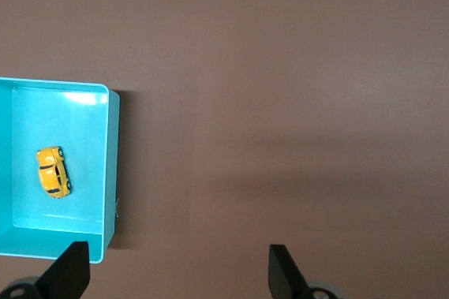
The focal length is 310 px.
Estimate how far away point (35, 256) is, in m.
0.562
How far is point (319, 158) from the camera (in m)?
0.620
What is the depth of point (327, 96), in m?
0.605
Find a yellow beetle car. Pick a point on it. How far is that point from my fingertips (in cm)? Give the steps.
Where the fingertips would meet: at (179, 261), depth: about 16.4 cm
Yellow beetle car: at (53, 174), depth: about 59.7 cm
Forward = object depth - fingertip depth = 59.7 - 16.4 = 43.3 cm
Right of the fingertips: about -27.5 cm
Down from the fingertips: about -0.6 cm
Straight-line distance = sqrt(forward^2 + right^2 + down^2) = sqrt(43.3^2 + (-27.5)^2 + (-0.6)^2) = 51.3 cm
